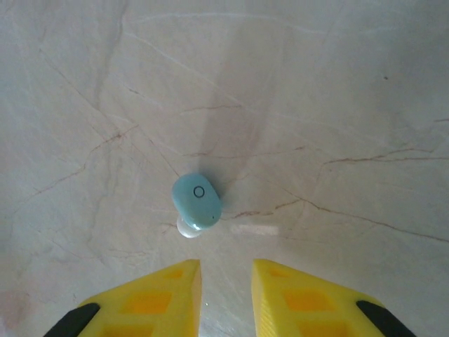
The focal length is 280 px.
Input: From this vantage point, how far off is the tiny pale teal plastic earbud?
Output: The camera is 0.100 metres from the tiny pale teal plastic earbud.
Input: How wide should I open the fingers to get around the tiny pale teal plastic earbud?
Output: 0.016 metres
